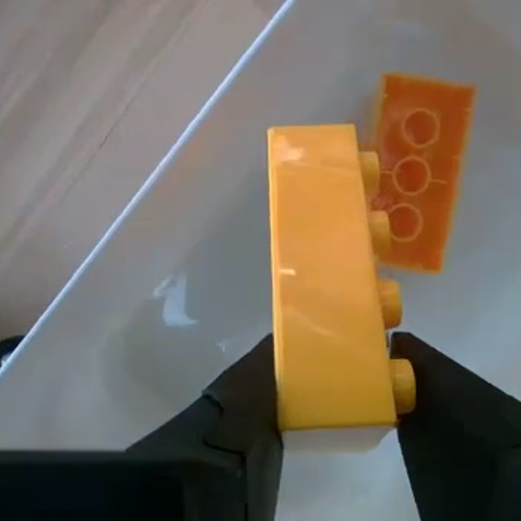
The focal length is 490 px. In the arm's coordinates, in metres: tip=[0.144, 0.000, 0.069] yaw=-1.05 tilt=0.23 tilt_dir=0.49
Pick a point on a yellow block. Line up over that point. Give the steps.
Yellow block: pixel (337, 307)
Where the gripper would land: (344, 358)
Offset right in the picture ≈ -0.004 m
Offset up in the picture ≈ 0.016 m
Picture right, in the arm's axes = (cos(yaw), sin(yaw)) = (cos(-1.05), sin(-1.05)) = (0.498, -0.867)
Picture up, in the arm's axes = (-sin(yaw), cos(yaw)) = (0.867, 0.498)
Move = offset right * picture right + offset up * picture up = -0.004 * (0.498, -0.867) + 0.016 * (0.867, 0.498) = (0.012, 0.011) m
New position = tip + move = (0.144, 0.000) + (0.012, 0.011) = (0.156, 0.011) m
Distance to move = sqrt(0.012^2 + 0.011^2) = 0.016 m
Lined up to begin with (within 0.02 m)? 0.016 < 0.02, so yes
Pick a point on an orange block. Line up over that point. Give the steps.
Orange block: pixel (424, 111)
Where the gripper would land: (344, 358)
Offset right in the picture ≈ 0.032 m
Offset up in the picture ≈ 0.067 m
Picture right, in the arm's axes = (cos(yaw), sin(yaw)) = (cos(-1.05), sin(-1.05)) = (0.498, -0.867)
Picture up, in the arm's axes = (-sin(yaw), cos(yaw)) = (0.867, 0.498)
Move = offset right * picture right + offset up * picture up = 0.032 * (0.498, -0.867) + 0.067 * (0.867, 0.498) = (0.074, 0.006) m
New position = tip + move = (0.144, 0.000) + (0.074, 0.006) = (0.218, 0.006) m
Distance to move = sqrt(0.074^2 + 0.006^2) = 0.074 m
Lined up to begin with (within 0.02 m)? 0.074 >= 0.02, so no
